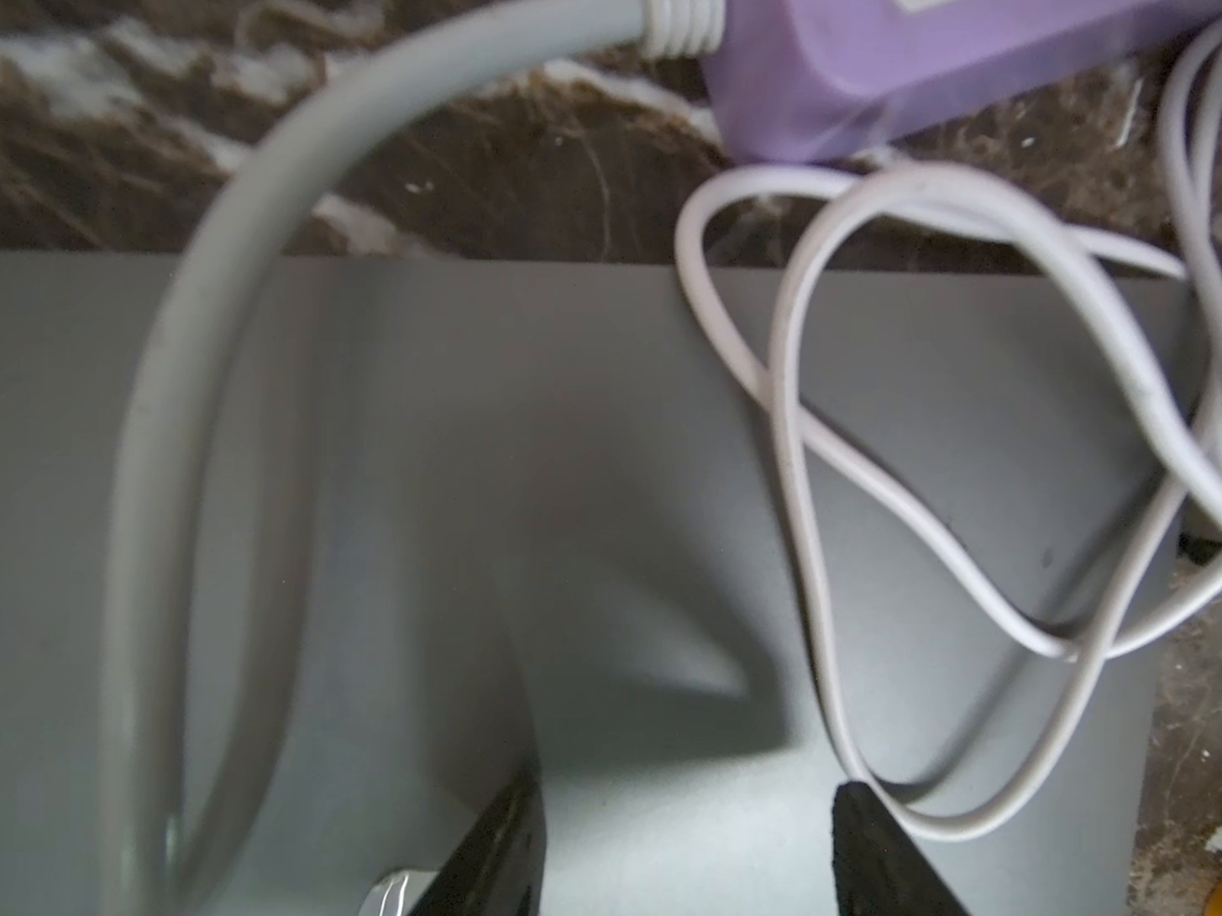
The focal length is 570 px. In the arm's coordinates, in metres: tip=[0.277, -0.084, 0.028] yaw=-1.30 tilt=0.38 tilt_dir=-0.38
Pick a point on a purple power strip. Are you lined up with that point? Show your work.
Purple power strip: pixel (836, 70)
Going straight down, the gripper lands at: (671, 784)
Error right in the picture: about 0.017 m
Error up in the picture: about 0.103 m
Picture right, in the arm's axes = (cos(yaw), sin(yaw)) = (cos(-1.30), sin(-1.30)) = (0.267, -0.964)
Picture up, in the arm's axes = (-sin(yaw), cos(yaw)) = (0.964, 0.267)
Move = error right * picture right + error up * picture up = 0.017 * (0.267, -0.964) + 0.103 * (0.964, 0.267) = (0.104, 0.011) m
Target = tip + move = (0.277, -0.084) + (0.104, 0.011) = (0.381, -0.073) m
Distance to move = sqrt(0.104^2 + 0.011^2) = 0.105 m
Lined up (within 0.02 m)? 0.105 >= 0.02, so no
